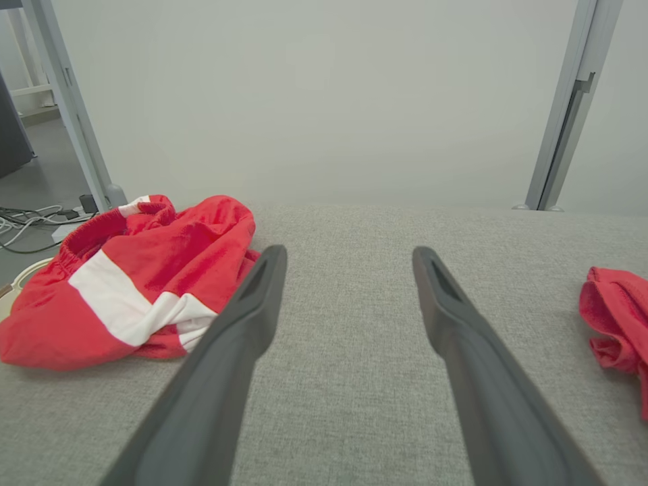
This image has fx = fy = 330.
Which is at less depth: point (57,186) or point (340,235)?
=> Point (340,235)
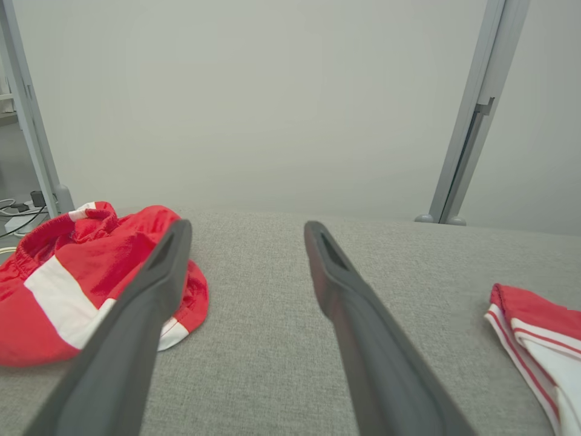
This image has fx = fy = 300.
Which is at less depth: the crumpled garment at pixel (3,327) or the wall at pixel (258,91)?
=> The crumpled garment
